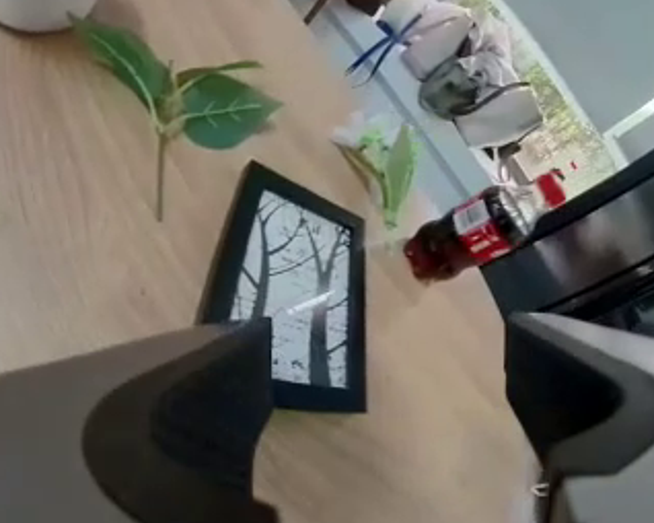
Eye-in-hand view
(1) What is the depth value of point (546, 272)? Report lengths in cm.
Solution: approx. 64.7 centimetres
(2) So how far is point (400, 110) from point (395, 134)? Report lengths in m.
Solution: approx. 0.762 metres
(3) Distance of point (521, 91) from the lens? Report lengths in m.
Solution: approx. 0.689 metres
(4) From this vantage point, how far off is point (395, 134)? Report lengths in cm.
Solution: approx. 28.5 centimetres
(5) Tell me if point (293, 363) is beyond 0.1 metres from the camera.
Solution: yes
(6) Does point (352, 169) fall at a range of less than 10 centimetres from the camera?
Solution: no
